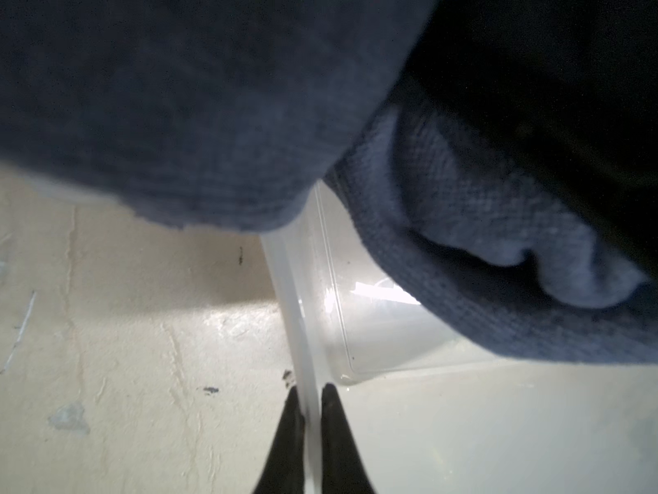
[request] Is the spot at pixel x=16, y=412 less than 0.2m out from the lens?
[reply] Yes.
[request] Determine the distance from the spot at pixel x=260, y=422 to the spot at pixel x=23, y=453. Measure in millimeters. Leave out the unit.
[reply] 107
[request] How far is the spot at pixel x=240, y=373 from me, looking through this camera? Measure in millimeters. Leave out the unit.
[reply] 133
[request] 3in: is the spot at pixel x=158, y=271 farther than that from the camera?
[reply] Yes.
